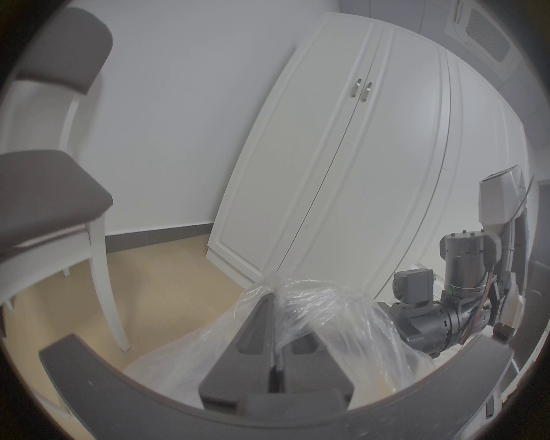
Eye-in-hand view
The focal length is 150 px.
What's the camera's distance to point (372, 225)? Looks like 469 millimetres.
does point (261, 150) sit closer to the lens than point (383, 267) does No
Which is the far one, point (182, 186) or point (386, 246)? The more distant is point (182, 186).
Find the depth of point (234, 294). That's 646 millimetres.
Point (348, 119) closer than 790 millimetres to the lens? Yes
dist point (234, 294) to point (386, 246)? Around 670 millimetres, point to point.
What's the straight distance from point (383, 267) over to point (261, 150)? They're about 678 millimetres apart.
